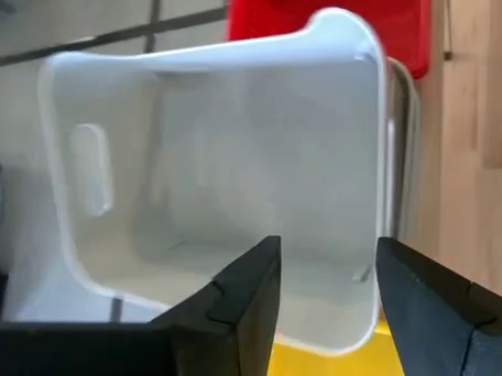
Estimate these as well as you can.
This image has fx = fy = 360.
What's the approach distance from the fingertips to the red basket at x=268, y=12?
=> The axial distance from the jaws to the red basket at x=268, y=12 is 258mm.
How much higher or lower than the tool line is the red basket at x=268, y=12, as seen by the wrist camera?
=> The gripper's vertical error to the red basket at x=268, y=12, expressed in its own frame, is 98mm up.
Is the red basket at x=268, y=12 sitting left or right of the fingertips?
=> The side of the gripper that the red basket at x=268, y=12 is on is the left.
